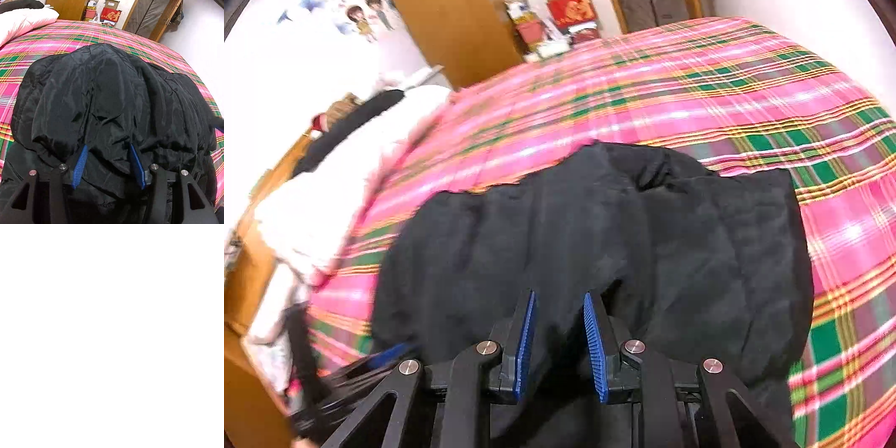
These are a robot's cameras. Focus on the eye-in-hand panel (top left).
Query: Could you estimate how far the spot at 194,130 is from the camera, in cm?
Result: About 11.2 centimeters from the camera.
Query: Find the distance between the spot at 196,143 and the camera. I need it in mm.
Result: I'd say 107 millimeters.
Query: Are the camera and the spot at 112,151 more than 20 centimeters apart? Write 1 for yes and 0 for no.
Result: 0
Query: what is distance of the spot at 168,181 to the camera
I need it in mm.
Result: Depth: 58 millimeters.
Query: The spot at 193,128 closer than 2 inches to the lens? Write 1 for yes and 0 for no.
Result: 0
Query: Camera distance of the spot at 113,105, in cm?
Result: About 11.8 centimeters.
